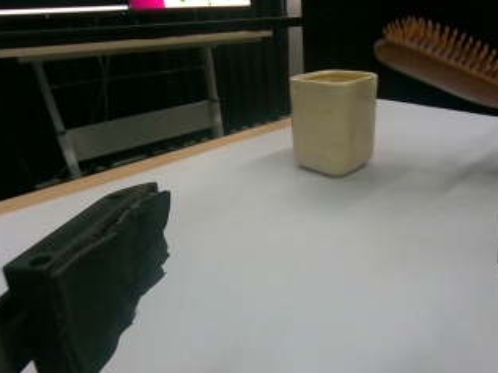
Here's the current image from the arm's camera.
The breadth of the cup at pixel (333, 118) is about 9.6 centimetres.
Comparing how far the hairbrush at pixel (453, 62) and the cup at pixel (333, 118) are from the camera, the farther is the cup.
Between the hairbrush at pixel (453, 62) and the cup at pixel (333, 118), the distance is 12.6 centimetres.
